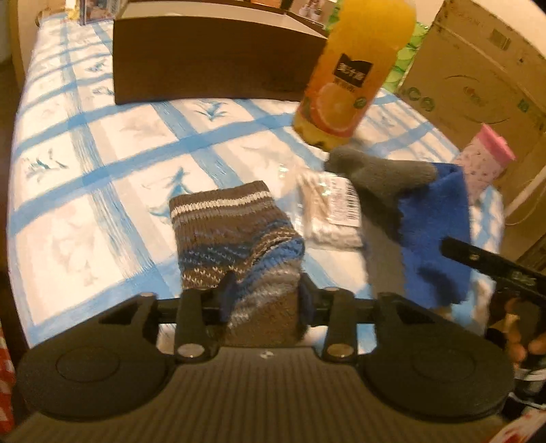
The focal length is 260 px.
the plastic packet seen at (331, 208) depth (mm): 228
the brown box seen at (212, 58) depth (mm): 269
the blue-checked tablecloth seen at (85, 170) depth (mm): 200
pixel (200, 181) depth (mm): 232
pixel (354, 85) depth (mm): 247
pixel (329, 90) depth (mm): 265
